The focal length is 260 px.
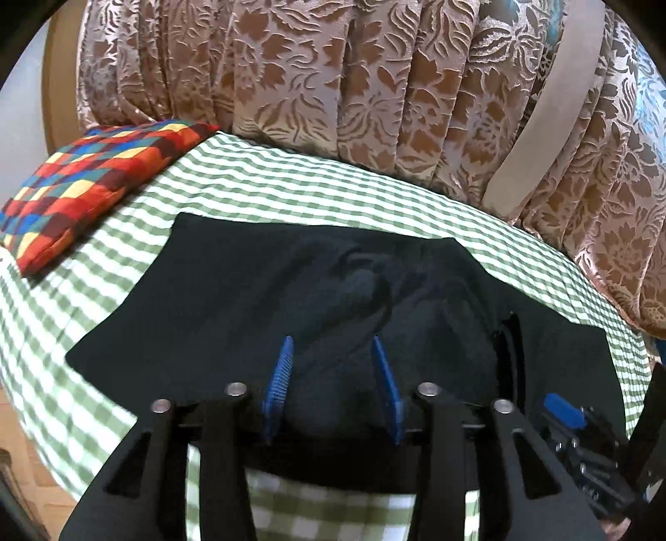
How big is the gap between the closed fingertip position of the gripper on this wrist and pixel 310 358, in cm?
5.4

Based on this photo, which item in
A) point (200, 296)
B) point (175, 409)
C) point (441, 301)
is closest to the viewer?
point (175, 409)

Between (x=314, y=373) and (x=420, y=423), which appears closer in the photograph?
(x=420, y=423)

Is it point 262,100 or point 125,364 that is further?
point 262,100

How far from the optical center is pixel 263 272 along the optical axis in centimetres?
22.3

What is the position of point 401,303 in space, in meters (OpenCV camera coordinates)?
(0.061, 0.022, 0.225)

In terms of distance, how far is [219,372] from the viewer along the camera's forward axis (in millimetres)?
159

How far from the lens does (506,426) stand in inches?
2.11

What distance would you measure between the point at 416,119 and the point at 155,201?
417mm

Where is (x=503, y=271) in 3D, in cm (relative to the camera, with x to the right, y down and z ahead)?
(24.5, -1.1, 31.2)

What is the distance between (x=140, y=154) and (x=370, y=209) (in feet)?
1.17

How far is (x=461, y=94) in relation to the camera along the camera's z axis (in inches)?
11.13

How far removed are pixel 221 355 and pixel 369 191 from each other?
31.3cm

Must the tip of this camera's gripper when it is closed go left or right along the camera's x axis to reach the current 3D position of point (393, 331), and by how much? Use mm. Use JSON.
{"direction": "right", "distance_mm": 50}

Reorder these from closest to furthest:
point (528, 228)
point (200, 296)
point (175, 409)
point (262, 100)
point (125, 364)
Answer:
point (175, 409), point (125, 364), point (200, 296), point (262, 100), point (528, 228)

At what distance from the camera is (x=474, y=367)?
0.627 ft

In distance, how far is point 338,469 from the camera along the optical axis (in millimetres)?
125

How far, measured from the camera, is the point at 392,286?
9.29 inches

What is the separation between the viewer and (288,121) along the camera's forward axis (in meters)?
0.39

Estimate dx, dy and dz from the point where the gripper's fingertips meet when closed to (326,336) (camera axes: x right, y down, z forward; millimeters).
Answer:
(-5, 9, 60)

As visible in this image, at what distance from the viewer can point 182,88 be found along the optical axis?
35.6 cm

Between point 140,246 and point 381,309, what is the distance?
0.27 meters

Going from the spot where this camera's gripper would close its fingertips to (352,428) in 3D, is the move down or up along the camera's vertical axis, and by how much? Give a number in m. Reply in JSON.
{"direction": "down", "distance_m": 0.062}

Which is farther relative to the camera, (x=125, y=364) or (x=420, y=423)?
(x=125, y=364)

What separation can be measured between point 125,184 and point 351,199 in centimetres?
32.7

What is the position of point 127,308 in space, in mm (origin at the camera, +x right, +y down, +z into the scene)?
(-175, 26, 166)

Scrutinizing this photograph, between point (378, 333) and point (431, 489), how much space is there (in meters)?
0.16
